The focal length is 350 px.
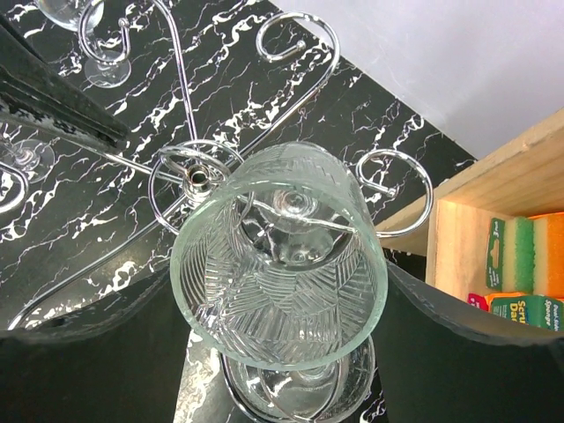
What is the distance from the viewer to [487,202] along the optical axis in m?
0.32

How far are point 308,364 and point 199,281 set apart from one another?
0.147 ft

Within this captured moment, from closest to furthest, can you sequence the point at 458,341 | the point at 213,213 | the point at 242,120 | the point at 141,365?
the point at 458,341 < the point at 141,365 < the point at 213,213 < the point at 242,120

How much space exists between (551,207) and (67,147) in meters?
0.61

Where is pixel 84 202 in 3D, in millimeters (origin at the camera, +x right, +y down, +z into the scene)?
(-290, -19, 494)

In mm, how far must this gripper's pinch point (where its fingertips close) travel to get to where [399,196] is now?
463

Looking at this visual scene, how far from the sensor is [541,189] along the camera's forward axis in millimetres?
278

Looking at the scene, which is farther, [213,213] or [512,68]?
[512,68]

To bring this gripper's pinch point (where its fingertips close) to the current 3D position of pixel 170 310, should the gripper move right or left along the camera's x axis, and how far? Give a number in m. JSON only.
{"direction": "left", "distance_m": 0.035}

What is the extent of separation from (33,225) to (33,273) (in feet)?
0.22

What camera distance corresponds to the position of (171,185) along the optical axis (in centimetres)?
51.8

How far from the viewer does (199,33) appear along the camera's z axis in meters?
0.60

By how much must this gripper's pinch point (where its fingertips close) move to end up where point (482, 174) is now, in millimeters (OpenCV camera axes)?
(160, -52, 125)

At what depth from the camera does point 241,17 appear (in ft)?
2.04

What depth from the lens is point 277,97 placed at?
0.59 m

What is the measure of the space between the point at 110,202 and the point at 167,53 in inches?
10.77

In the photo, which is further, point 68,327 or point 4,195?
point 4,195

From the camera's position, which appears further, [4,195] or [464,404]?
[4,195]

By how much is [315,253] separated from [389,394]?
0.05 metres

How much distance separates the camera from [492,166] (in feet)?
0.86

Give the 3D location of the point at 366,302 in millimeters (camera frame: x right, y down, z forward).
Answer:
(25, 27, 106)

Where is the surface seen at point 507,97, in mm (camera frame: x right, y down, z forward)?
(319, -170, 491)

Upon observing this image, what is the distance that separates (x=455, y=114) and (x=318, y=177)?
1.847 feet

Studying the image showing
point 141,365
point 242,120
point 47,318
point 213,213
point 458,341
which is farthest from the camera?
point 242,120

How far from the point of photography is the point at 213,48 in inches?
23.47

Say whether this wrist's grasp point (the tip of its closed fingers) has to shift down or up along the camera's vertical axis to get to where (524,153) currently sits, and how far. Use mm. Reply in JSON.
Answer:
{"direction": "up", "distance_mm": 62}

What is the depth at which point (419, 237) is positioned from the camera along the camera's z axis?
1.491ft
